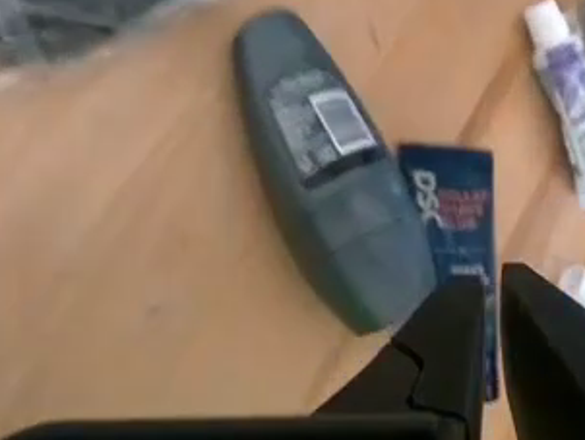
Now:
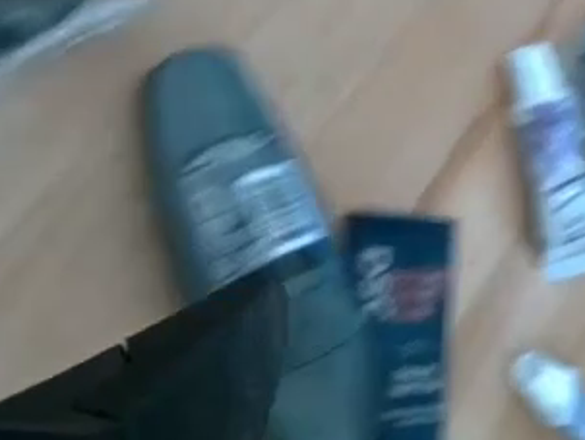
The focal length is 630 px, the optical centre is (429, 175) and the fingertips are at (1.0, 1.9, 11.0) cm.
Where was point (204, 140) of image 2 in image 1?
[282, 73]
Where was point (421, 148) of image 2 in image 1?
[457, 90]
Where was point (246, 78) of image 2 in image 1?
[309, 31]
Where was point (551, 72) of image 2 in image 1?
[562, 21]
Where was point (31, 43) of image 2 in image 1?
[156, 11]
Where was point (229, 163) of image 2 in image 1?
[303, 88]
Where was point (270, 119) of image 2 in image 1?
[330, 59]
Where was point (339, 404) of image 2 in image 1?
[402, 267]
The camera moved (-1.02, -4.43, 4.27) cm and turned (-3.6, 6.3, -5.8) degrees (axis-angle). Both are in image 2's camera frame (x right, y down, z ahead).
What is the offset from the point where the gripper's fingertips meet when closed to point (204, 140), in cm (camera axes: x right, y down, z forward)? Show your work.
Same point in image 1: (282, 73)
Lens distortion: small
Without the rotation = (282, 73) rotated by (3.6, -6.3, 5.8) degrees = (218, 9)
Disparity in y = 9 - 140 = -131 px
Pixels from centre = 9 - 175 = -166 px
Depth = (focal length * move down - pixels from centre * move ahead) / disparity = (630 * (-4.43) - (-166) * 4.27) / (-131) = (-2790.9 - (-708.82)) / (-131) = -2082.08 / (-131) = 15.9 cm
Right of the camera = (x - centre x) * depth / focal length = (204 - 429) * 15.9 / 630 = -5.7 cm
Down from the camera = (y - centre y) * depth / focal length = (140 - 175) * 15.9 / 630 = -0.9 cm
Offset = (right, down, depth) - fingertips = (-5.7, -0.9, 15.9) - (1.0, 1.9, 11.0) = (-6.7, -2.8, 4.9) cm
Between the fingers? no
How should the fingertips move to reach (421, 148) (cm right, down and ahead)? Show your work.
Same point in image 1: (457, 90)
Lens distortion: small
Without the rotation = (457, 90) rotated by (3.6, -6.3, 5.8) degrees = (398, 49)
Disparity in y = 49 - 148 = -99 px
Pixels from centre = 49 - 175 = -126 px
Depth = (focal length * move down - pixels from centre * move ahead) / disparity = (630 * (-4.43) - (-126) * 4.27) / (-99) = (-2790.9 - (-538.02)) / (-99) = -2252.88 / (-99) = 22.8 cm
Right of the camera = (x - centre x) * depth / focal length = (421 - 429) * 22.8 / 630 = -0.3 cm
Down from the camera = (y - centre y) * depth / focal length = (148 - 175) * 22.8 / 630 = -1.0 cm
Offset = (right, down, depth) - fingertips = (-0.3, -1.0, 22.8) - (1.0, 1.9, 11.0) = (-1.3, -2.9, 11.8) cm
Between the fingers? no
